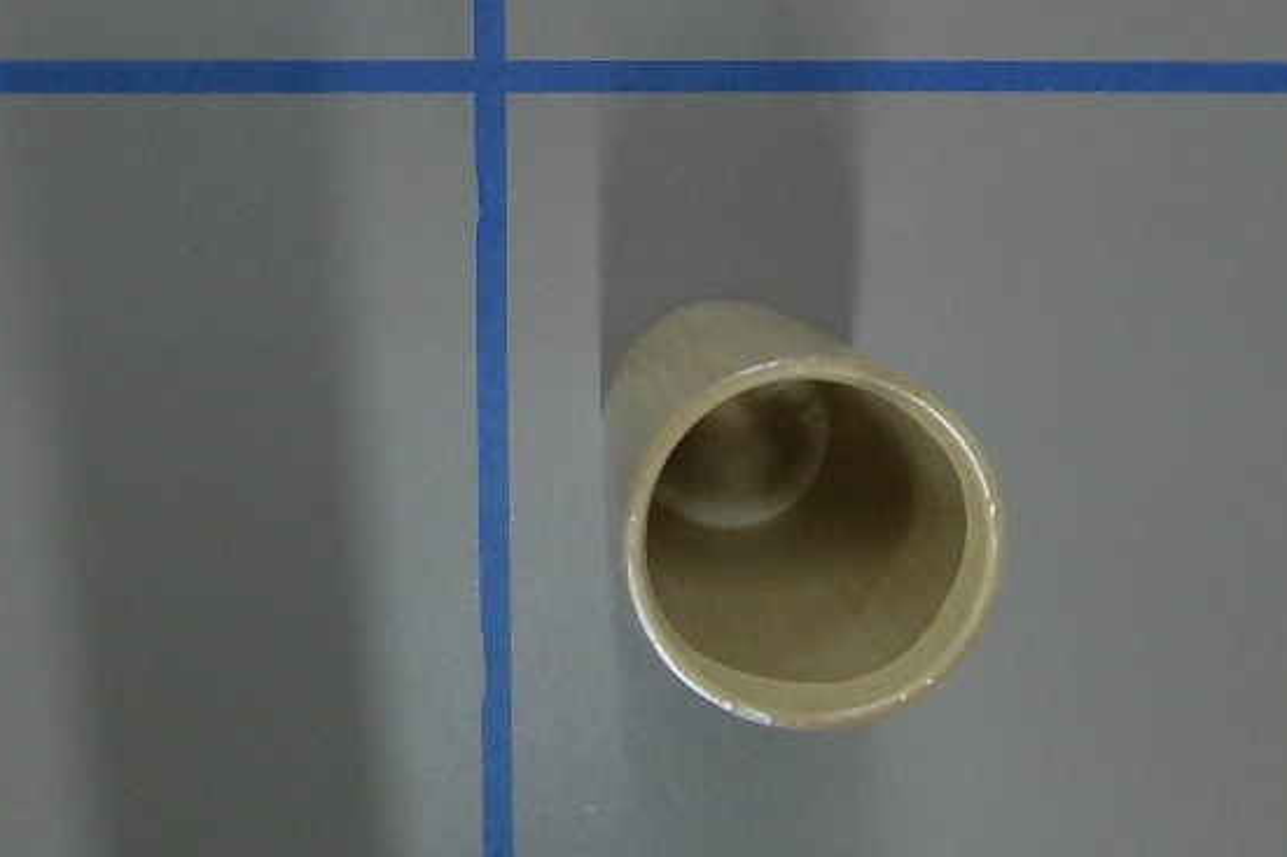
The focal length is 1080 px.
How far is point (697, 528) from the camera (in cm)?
34.2
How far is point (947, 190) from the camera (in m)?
0.347
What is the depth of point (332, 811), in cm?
35.3
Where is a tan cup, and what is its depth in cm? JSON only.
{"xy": [811, 512], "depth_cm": 33.3}
